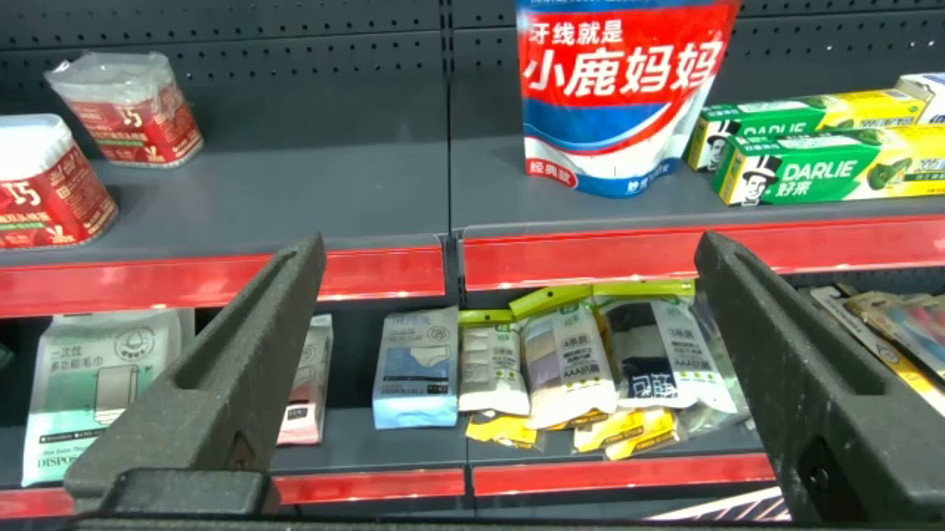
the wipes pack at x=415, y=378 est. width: 11.7 cm
